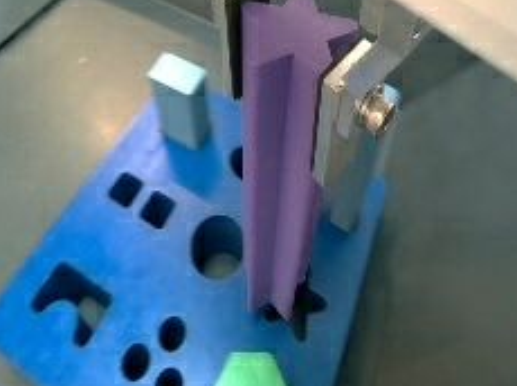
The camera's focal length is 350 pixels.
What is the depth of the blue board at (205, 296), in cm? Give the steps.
Actual span ≈ 22.8 cm
Edge pixels: (60, 219), (337, 366)
Span in pixels = √((337 − 60)² + (366 − 219)²) = 314 px
Depth = focal length × actual span / span in pixels = 350 × 22.8 / 314 = 25.4 cm
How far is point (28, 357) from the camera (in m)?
0.229
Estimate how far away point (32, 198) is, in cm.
34.3
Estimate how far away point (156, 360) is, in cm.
23.2
